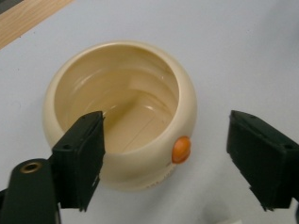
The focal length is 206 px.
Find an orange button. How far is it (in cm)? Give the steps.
Pixel: (181, 150)
Endpoints: (181, 136), (181, 163)
Apparent span = 163 − 136 = 27 px
Actual span ≈ 1.6 cm
Depth = focal length × actual span ÷ apparent span = 206 × 1.6 ÷ 27 = 12.2 cm
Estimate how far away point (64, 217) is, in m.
0.187
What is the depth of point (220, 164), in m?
0.205
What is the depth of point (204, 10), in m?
0.302
